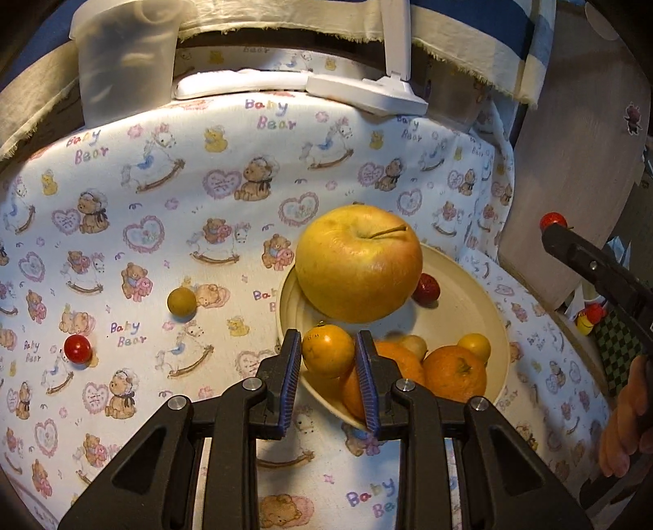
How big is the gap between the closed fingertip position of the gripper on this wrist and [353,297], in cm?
3.1

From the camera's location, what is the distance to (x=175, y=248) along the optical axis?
17.8 cm

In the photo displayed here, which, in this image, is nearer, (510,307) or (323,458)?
(323,458)

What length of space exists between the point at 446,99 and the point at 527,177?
176 mm

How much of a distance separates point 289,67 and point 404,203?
0.205 m

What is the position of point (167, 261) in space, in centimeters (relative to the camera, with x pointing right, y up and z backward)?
(-13.2, 0.9, -18.0)

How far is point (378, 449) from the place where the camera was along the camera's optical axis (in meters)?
0.127

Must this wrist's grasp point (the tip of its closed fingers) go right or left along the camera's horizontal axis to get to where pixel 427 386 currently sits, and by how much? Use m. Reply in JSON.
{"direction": "right", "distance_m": 0.063}

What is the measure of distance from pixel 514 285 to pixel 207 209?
15.53 inches

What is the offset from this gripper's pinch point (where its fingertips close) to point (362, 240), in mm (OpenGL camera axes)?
(23, 54, -19)

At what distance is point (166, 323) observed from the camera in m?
0.167

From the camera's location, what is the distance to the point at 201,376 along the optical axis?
144 mm

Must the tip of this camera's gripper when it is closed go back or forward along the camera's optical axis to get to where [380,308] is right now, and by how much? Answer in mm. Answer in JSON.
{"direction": "forward", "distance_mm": 25}

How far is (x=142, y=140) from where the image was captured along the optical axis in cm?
11.1

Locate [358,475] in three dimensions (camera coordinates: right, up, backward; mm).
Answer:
(20, -122, -112)

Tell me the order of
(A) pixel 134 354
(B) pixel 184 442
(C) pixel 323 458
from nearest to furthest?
(B) pixel 184 442, (C) pixel 323 458, (A) pixel 134 354

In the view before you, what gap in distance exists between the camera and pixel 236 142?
14.6 centimetres

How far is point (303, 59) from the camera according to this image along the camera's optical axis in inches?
8.03

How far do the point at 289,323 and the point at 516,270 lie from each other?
0.370 metres

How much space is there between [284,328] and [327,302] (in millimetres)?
33

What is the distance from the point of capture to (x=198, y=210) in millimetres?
169

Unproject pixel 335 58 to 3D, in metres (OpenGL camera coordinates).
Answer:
(0.013, 0.253, -0.216)

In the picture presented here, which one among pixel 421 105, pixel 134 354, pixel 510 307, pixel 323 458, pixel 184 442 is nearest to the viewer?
pixel 184 442

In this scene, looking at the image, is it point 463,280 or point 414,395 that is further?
point 463,280

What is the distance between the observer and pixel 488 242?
34.9cm

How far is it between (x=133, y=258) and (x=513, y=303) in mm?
422
